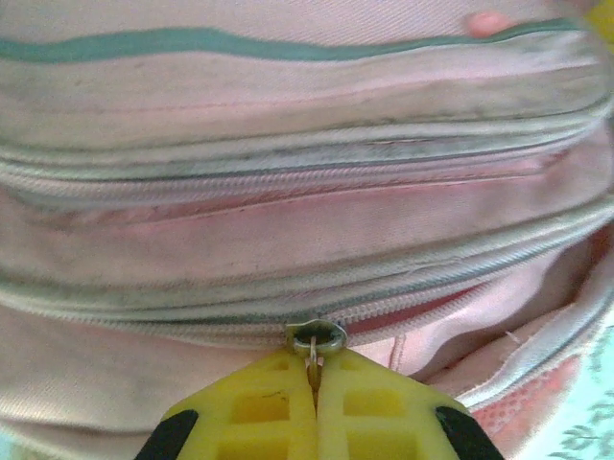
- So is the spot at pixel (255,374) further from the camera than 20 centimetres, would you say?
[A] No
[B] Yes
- [A]
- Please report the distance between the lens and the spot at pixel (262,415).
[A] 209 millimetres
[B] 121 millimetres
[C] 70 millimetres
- [C]
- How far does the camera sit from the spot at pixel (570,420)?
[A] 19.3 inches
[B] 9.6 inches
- [B]
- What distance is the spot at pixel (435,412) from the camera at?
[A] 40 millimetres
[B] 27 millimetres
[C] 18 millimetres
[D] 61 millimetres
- [D]
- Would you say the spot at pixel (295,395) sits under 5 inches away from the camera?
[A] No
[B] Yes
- [B]
